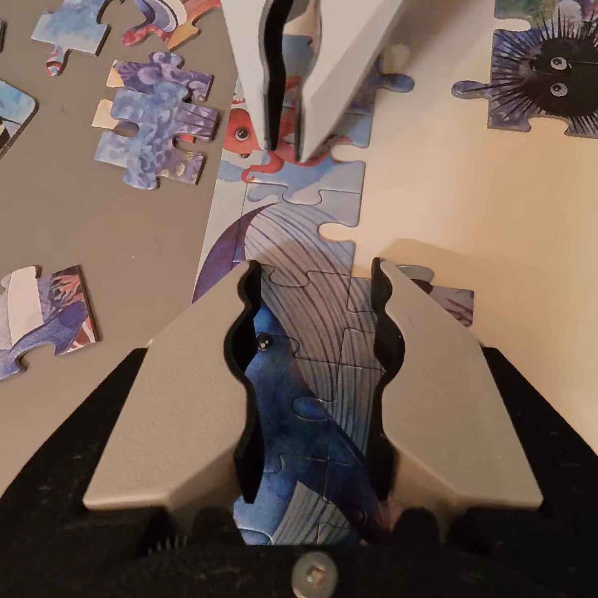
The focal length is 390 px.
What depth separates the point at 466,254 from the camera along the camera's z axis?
14.9cm

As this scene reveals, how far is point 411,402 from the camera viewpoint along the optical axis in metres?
0.078

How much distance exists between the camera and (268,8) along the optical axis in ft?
0.413

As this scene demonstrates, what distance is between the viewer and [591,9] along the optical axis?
0.542ft

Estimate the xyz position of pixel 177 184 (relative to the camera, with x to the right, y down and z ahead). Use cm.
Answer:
(-5.0, -4.8, 17.1)

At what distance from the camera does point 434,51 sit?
17.0 cm

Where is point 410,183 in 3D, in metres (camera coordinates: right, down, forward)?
(0.046, -0.047, 0.158)

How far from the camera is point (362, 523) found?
132 millimetres

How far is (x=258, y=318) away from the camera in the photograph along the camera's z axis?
153 mm

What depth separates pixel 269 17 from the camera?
0.419ft

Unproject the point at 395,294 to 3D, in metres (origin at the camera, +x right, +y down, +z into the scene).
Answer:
(0.029, -0.001, 0.113)

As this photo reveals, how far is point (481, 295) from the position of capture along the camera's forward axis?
5.70 inches

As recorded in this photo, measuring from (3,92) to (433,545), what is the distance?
241 millimetres

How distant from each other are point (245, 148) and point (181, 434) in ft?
0.428

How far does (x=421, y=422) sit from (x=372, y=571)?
0.031 meters
